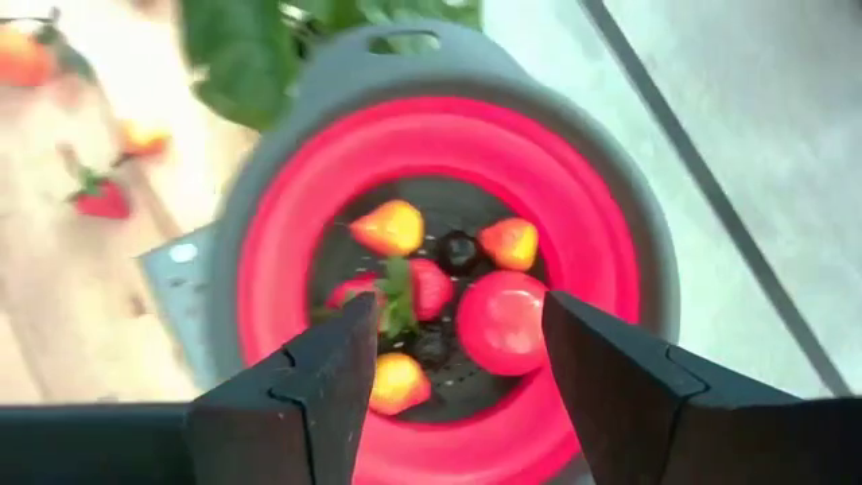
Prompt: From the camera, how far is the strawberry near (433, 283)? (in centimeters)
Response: 23 centimeters

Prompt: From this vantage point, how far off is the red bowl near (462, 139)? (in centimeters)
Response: 23 centimeters

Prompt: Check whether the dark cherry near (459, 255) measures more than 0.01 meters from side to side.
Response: Yes

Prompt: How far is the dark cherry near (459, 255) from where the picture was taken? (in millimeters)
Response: 241 millimeters

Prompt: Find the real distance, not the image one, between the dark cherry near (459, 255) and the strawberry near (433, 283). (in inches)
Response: 1 inch

